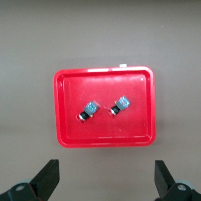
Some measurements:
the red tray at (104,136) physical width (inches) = 12.9
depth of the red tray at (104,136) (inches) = 22.5
